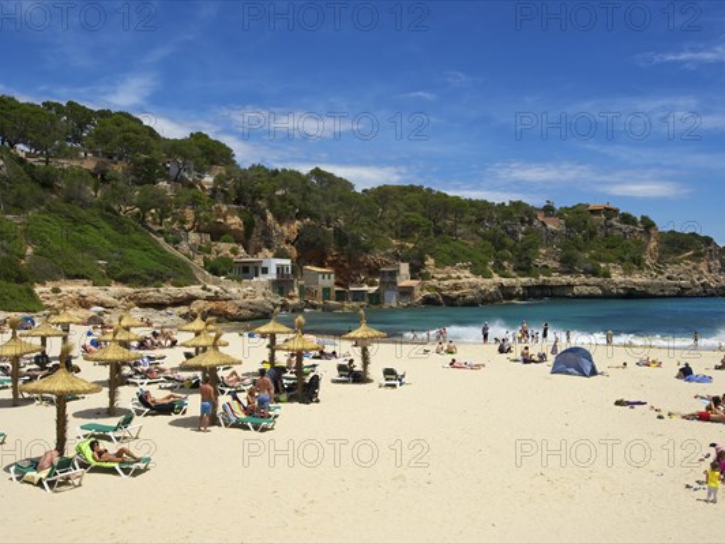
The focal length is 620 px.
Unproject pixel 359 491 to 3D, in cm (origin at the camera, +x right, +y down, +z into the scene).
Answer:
(-5, 349, 979)

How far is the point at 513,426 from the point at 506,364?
441 inches

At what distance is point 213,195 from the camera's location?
77.0 meters

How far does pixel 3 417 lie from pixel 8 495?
5.57 meters

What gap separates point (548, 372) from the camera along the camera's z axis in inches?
889

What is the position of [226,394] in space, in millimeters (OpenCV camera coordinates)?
(-3760, 3406, 17181)

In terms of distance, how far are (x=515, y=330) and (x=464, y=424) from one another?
31.4 meters

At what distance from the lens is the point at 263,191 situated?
76919 mm

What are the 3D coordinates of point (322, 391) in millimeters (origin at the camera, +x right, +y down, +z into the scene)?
(-1178, 3526, 18124)

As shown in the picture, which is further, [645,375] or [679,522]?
[645,375]

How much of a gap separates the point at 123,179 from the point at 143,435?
6510 cm

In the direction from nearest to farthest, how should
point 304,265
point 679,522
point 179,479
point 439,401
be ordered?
point 679,522, point 179,479, point 439,401, point 304,265

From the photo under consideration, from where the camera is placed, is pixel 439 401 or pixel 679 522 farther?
pixel 439 401

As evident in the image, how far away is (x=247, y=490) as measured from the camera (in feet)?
32.1

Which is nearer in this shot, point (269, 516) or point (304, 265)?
point (269, 516)

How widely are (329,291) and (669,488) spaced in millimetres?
62453

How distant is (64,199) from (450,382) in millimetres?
51267

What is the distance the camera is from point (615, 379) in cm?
2114

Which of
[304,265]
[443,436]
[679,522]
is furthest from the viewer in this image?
[304,265]

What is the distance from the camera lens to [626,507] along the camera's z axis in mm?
9194

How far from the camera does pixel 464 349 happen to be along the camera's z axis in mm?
30551

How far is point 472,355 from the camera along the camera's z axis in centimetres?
2827

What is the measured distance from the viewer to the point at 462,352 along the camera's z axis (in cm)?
2932
